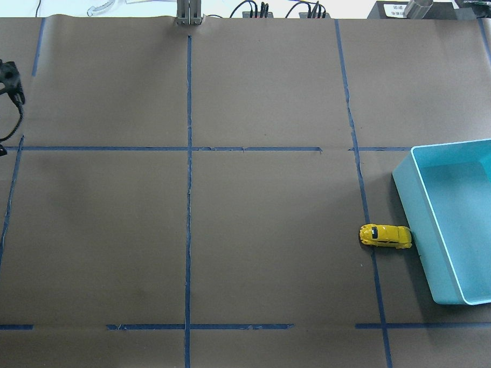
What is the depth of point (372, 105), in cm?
94.2
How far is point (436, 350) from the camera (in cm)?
74.6
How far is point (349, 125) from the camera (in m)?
0.928
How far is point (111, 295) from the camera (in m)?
0.777
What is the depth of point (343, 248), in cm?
81.7
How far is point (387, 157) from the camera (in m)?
0.893
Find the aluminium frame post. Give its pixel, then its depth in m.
(188, 12), 0.990 m
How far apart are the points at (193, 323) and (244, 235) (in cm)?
21.3
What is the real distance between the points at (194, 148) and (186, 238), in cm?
22.1
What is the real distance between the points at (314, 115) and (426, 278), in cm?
44.3
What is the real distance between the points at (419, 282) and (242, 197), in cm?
40.9
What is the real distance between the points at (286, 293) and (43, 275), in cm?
50.9
